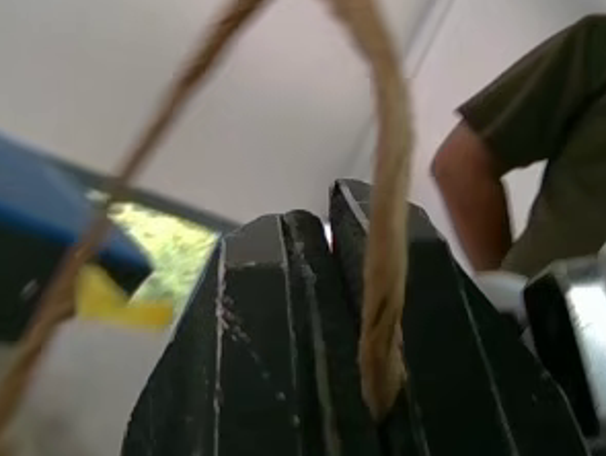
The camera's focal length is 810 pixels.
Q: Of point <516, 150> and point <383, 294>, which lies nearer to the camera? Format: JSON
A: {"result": "point <383, 294>"}
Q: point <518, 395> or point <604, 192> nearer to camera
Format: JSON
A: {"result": "point <518, 395>"}
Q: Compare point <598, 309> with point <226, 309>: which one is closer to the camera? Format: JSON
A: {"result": "point <226, 309>"}
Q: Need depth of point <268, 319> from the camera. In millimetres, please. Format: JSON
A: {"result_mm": 68}
